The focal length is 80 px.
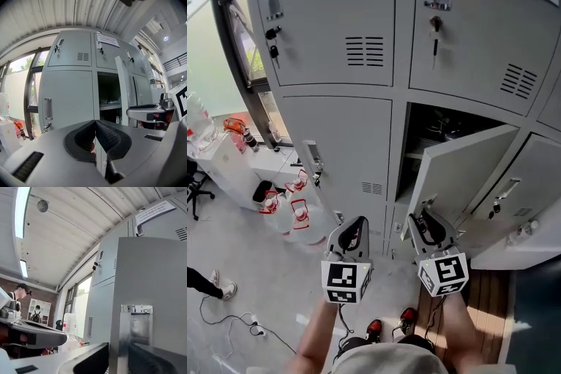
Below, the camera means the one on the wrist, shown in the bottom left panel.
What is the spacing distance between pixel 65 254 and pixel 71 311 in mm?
1823

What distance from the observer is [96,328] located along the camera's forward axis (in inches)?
12.90

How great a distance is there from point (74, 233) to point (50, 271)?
208.3 centimetres

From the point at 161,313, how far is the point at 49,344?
0.191m

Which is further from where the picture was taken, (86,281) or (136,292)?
(86,281)

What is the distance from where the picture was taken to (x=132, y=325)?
8.6 cm

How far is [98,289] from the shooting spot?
0.434 metres

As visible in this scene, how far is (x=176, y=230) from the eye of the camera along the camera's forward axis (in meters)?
0.184

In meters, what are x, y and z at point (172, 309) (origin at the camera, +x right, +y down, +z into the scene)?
(0.103, 0.034, 0.073)

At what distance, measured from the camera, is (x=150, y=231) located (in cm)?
28.9

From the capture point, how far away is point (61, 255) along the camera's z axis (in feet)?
8.341

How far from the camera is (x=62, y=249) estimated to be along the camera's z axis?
2323 mm

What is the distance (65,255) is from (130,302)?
2.656m

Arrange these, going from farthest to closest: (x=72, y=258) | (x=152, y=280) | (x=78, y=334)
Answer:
(x=72, y=258)
(x=78, y=334)
(x=152, y=280)

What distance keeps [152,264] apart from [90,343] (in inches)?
15.62

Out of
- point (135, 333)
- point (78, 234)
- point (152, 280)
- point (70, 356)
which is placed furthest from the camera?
point (78, 234)

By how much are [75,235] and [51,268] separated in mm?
1745

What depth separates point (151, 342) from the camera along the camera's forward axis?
0.219 feet

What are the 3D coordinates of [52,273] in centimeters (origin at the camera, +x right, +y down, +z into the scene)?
(-166.0, -31.4, 348.5)

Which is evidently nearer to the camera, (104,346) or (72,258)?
(104,346)

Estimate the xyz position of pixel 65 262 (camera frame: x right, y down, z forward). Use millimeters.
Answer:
(-919, -567, 2832)

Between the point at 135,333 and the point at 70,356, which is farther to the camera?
the point at 135,333

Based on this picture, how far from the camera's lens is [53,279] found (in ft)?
13.057
